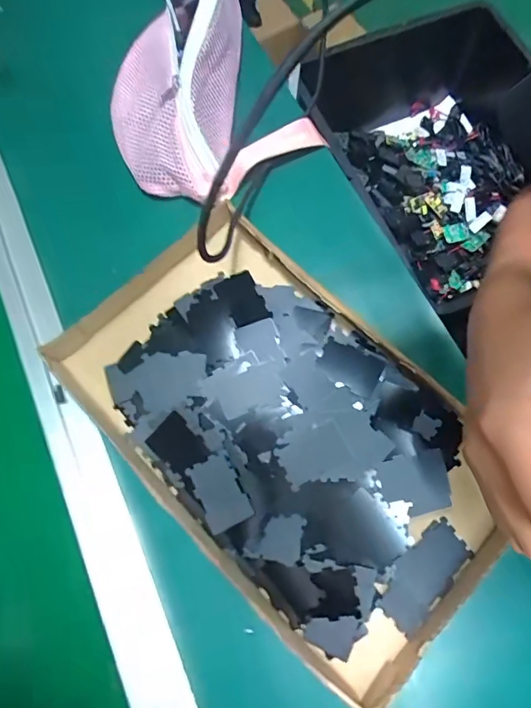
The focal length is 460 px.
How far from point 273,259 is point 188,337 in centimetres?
10.1

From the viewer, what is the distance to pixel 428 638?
30.3cm

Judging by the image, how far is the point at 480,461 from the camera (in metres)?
0.223

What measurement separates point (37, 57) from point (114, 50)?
5.36 inches

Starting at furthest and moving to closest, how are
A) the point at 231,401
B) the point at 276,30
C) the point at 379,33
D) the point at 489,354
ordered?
the point at 276,30 → the point at 379,33 → the point at 231,401 → the point at 489,354

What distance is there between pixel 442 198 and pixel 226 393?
2.382 ft

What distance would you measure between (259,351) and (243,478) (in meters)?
0.100

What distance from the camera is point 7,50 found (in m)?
0.783

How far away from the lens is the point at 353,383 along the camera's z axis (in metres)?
0.371

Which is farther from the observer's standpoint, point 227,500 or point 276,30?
point 276,30

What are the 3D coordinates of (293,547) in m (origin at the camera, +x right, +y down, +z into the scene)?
(0.022, 0.140, 0.342)

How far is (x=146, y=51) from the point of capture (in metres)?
0.471

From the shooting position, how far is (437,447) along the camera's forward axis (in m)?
0.344

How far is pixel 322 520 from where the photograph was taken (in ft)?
1.128

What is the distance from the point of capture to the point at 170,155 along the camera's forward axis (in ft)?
1.383

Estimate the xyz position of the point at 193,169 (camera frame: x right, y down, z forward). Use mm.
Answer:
(-64, -167, 418)

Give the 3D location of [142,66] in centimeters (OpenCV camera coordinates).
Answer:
(-12.2, -28.8, 46.0)

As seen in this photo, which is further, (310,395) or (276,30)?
(276,30)

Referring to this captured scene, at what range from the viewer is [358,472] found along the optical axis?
0.347 meters

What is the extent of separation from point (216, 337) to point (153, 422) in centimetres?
8.4

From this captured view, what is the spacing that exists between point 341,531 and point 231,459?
9.7 cm

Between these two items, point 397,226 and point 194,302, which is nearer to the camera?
point 194,302

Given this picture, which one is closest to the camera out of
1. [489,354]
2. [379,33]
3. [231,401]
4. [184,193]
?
[489,354]
